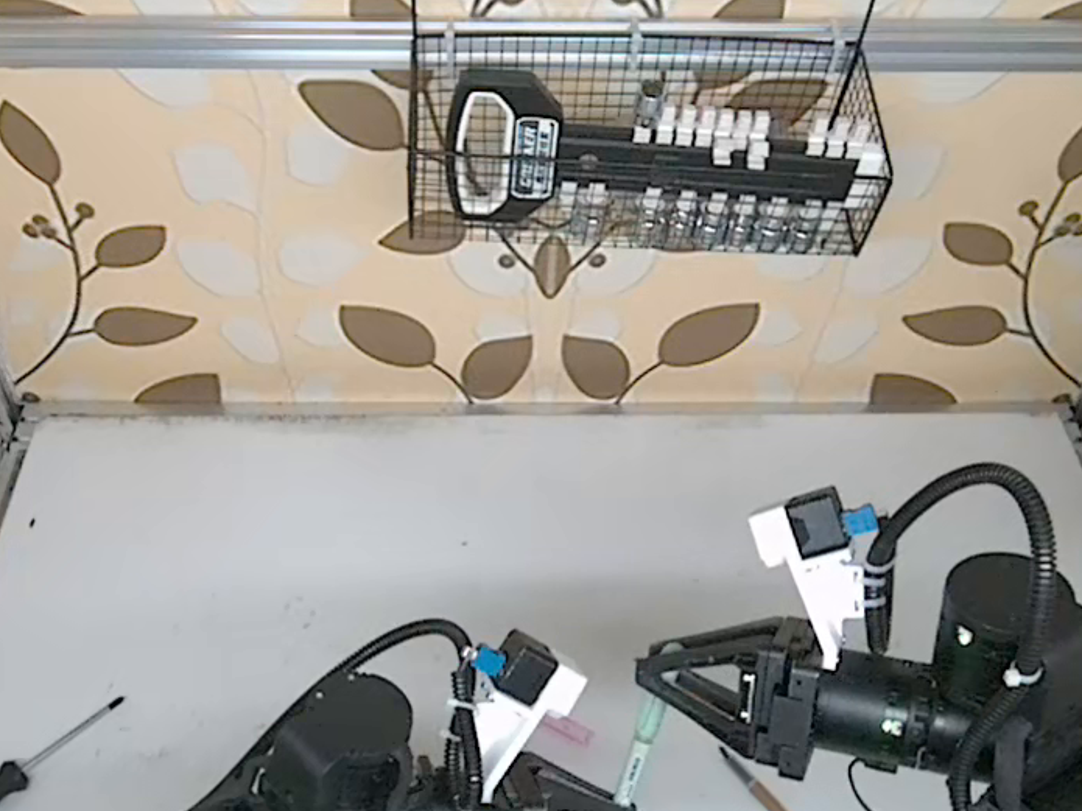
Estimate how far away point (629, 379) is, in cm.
123.6
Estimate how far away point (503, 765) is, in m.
0.639
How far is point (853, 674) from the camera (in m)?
0.605
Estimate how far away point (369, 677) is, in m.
0.609
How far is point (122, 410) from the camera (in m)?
1.241
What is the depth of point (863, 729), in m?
0.598
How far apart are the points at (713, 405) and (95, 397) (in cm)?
67.7
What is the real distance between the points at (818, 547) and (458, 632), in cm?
21.2
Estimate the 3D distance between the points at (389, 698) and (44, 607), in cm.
59.8
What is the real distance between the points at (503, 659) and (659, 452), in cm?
62.6
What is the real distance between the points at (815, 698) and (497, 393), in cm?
71.6
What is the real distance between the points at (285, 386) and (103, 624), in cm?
33.1
